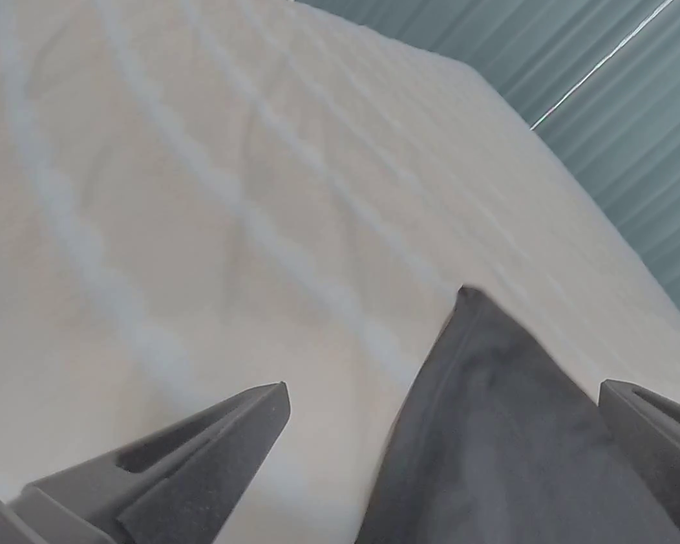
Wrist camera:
> I want to know how far the point at [159, 308] is from the camera. I need it in centimetres.
13.2 cm
> What's the distance to the point at [454, 408] from the camera position in centimetres?
16.2 cm
> Depth reading at the point at [465, 158] in centimetres?
39.4 cm
> As seen in the photo, which lies farther from the camera: the point at [667, 244] or the point at [405, 175]?
the point at [667, 244]
